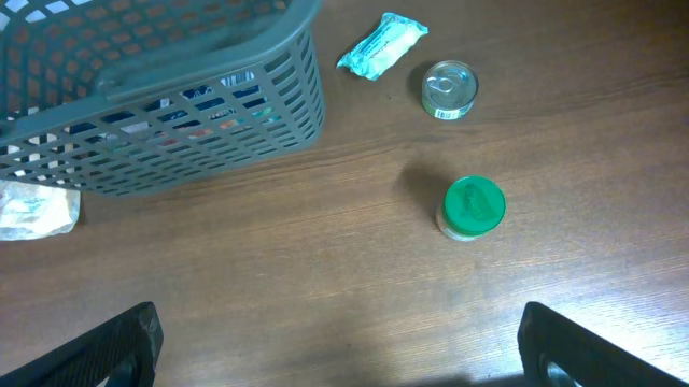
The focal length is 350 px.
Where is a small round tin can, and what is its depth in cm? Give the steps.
Pixel: (450, 81)
Edges: (450, 60), (450, 119)
Span in the image = 119 - 60 = 59 px
Actual span ≈ 8.2 cm
Depth = focal length × actual span / span in the image = 350 × 8.2 / 59 = 48.6 cm
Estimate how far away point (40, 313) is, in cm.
51.4
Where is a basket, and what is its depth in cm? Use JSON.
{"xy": [162, 92], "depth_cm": 24.7}
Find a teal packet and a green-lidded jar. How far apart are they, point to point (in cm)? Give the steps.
Teal packet: at (381, 48), depth ≈ 50.1 cm
Green-lidded jar: at (469, 214), depth ≈ 38.4 cm
Gap across the image ≈ 24.6 cm
Depth gap = 50.1 - 38.4 = 11.7 cm
Total distance = √(gap across the image² + depth gap²) = √(24.6² + 11.7²) = 27.2 cm
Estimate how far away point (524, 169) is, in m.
0.470
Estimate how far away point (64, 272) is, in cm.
52.5
